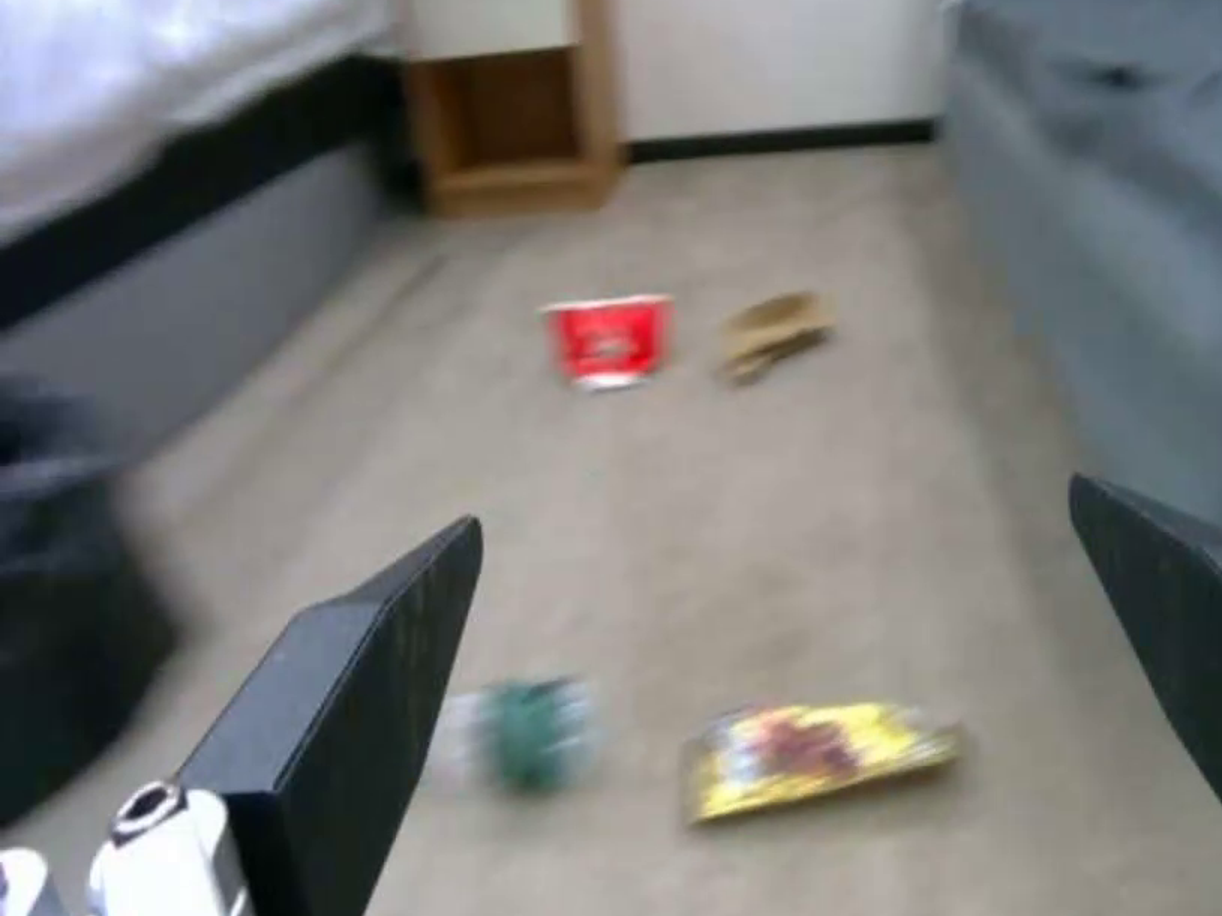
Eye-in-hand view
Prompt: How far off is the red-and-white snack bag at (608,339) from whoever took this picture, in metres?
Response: I'd estimate 1.061 metres.

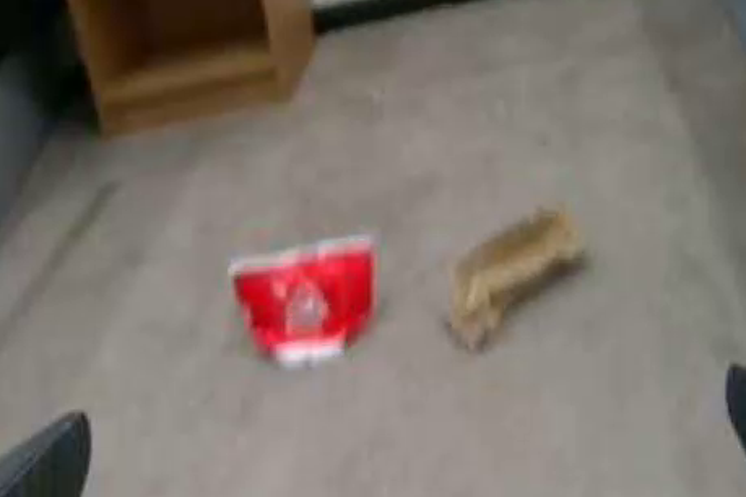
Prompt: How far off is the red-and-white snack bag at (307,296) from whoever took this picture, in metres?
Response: I'd estimate 0.918 metres.

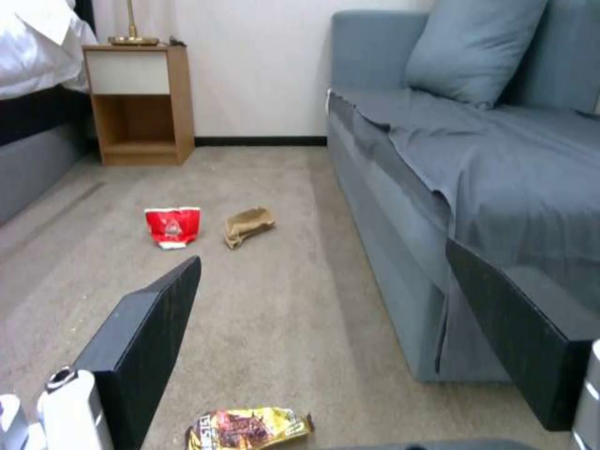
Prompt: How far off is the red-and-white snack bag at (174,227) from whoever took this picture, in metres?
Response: I'd estimate 0.969 metres.

